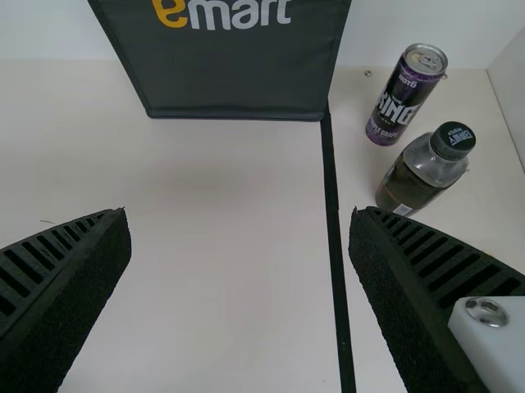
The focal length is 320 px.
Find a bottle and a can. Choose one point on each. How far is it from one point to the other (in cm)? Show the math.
Bottle: at (431, 164), depth ≈ 35.2 cm
Can: at (420, 69), depth ≈ 39.0 cm
Gap across the image ≈ 12.0 cm
Depth gap = 39.0 − 35.2 = 3.8 cm
Straight-line distance = √(gap across the image² + depth gap²) = √(12.0² + 3.8²) = 12.6 cm
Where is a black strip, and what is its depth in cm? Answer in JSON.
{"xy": [326, 138], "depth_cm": 52.4}
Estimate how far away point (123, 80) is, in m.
0.570
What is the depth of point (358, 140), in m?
0.524
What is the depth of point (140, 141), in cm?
51.6
